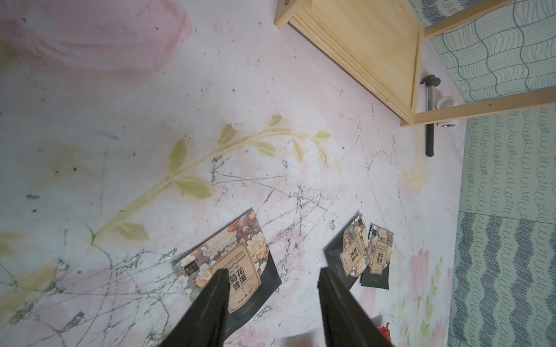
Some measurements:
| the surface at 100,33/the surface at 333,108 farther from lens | the surface at 333,108 |
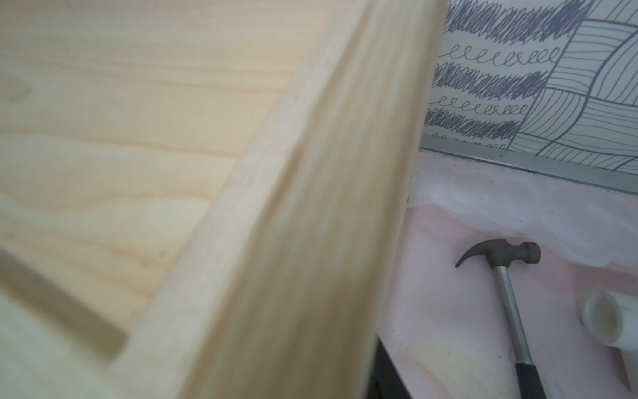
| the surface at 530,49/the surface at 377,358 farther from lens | the surface at 530,49 |
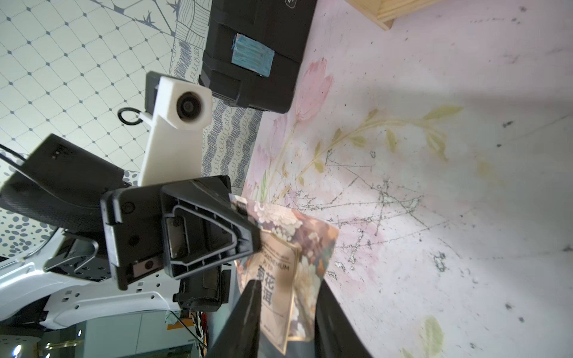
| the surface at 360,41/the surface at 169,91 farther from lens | the surface at 360,41 |
